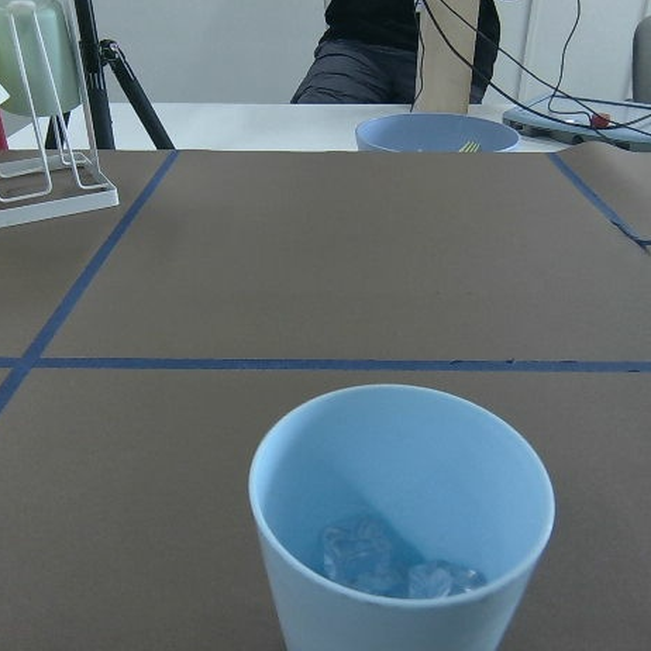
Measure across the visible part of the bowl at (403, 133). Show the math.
Real span ≈ 19.6 cm
Opposite edges: (355, 132), (516, 132)
Apparent span = 516 - 355 = 161 px
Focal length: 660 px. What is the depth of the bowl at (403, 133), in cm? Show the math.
Depth = focal length * real span / apparent span = 660 * 19.6 / 161 = 80.3 cm
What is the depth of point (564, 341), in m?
0.381
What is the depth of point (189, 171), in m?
0.643
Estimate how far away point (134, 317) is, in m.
0.403
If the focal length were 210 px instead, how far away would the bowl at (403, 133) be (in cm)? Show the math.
Depth = focal length * real span / apparent span = 210 * 19.6 / 161 = 25.6 cm
